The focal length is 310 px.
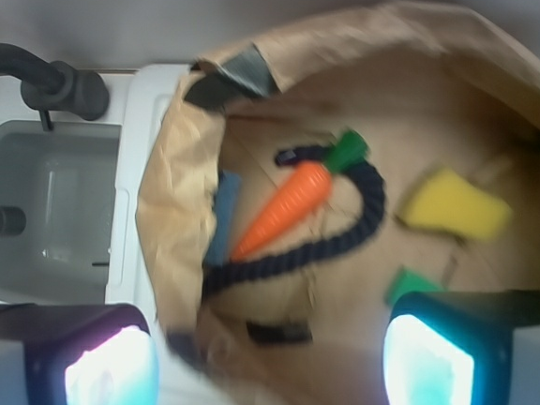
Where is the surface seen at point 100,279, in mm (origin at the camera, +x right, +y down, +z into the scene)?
(-194, 88, 336)

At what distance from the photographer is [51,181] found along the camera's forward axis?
347mm

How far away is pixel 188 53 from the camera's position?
23.8 cm

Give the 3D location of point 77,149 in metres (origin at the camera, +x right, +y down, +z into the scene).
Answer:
(-0.207, -0.058, 0.318)

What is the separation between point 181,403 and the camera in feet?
0.798

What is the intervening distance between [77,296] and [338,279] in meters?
0.275

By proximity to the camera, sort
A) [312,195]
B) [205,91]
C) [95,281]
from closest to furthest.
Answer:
[205,91] → [312,195] → [95,281]

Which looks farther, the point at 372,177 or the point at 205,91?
the point at 372,177

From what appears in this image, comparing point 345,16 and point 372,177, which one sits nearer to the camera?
point 345,16

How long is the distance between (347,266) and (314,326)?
0.175ft

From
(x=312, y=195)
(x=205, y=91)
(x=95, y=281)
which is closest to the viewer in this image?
(x=205, y=91)

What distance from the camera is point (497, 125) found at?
0.222m

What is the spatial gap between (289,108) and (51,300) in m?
0.299

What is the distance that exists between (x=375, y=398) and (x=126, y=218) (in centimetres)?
24.7

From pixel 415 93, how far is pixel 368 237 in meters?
0.107

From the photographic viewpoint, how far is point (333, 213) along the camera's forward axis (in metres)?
0.240

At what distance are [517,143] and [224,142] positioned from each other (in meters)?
0.219

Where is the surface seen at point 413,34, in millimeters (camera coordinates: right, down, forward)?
(66, -77, 141)

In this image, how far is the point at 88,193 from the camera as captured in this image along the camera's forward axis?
342 millimetres

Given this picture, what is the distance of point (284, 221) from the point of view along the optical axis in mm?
223

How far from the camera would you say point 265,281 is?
0.774ft

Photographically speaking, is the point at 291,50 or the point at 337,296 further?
the point at 337,296

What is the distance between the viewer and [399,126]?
23.4cm
